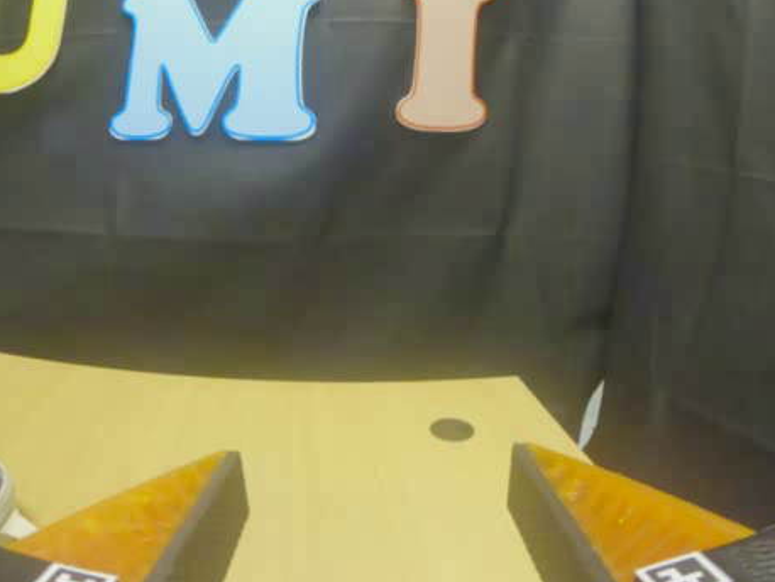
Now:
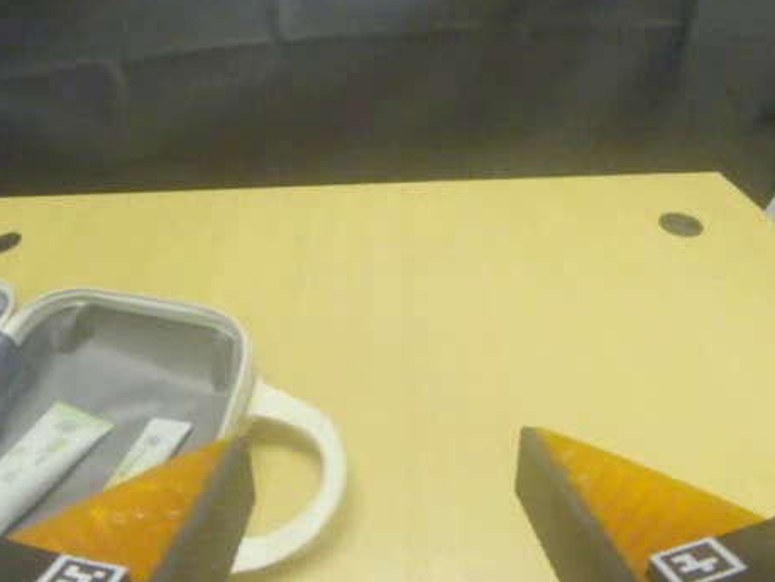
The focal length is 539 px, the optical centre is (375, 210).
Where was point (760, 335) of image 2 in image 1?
[493, 549]
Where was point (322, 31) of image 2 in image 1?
[149, 226]
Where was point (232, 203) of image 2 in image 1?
[44, 377]
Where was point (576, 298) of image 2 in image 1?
[306, 504]
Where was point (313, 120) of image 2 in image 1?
[135, 308]
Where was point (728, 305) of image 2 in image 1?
[467, 518]
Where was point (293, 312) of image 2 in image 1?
[59, 482]
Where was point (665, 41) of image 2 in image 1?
[477, 249]
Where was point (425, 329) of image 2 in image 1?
hidden
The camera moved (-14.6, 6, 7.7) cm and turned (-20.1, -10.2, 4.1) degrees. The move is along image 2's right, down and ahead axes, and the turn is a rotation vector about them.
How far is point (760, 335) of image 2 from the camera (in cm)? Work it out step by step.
Match in image 1: (493, 549)
Lens distortion: too large to triangulate
Estimated depth ≈ 39.3 cm
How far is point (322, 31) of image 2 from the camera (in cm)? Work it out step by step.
Match in image 1: (149, 226)
Lens distortion: too large to triangulate
Estimated depth ≈ 76.7 cm
